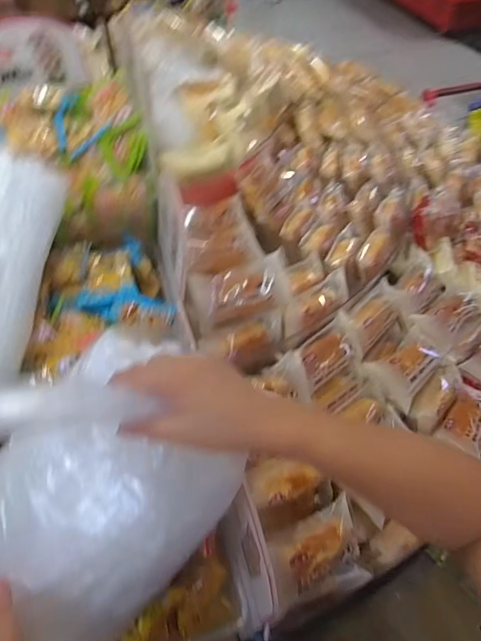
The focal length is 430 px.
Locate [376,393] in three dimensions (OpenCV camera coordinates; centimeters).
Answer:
(21.3, 11.5, 66.8)

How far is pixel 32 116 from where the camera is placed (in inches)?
28.34

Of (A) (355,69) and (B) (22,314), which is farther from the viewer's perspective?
(A) (355,69)

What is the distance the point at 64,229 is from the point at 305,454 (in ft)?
1.924

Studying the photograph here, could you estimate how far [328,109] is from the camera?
1.033m

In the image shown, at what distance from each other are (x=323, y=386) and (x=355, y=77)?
1221 mm

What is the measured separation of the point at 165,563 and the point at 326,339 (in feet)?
1.222

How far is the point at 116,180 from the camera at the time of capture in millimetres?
701

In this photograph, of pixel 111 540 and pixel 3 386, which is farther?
pixel 3 386

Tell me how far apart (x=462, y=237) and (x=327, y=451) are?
0.793 meters

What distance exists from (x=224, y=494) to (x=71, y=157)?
1.934ft

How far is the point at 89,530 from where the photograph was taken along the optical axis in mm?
392

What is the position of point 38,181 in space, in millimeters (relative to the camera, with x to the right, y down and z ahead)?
(-272, -187, 575)

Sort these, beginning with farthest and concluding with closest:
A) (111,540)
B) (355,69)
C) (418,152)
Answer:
1. (355,69)
2. (418,152)
3. (111,540)

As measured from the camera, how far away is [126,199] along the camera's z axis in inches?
27.78

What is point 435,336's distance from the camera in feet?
2.427

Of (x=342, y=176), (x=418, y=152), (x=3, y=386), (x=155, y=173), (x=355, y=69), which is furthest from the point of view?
(x=355, y=69)

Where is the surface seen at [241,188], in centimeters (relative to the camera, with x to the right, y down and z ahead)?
(0.2, -24.5, 79.2)

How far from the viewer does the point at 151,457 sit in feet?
1.175

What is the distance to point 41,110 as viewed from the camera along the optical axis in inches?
28.56

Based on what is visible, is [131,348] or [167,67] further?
[167,67]

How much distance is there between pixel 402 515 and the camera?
318 mm

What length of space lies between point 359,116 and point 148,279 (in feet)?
2.315
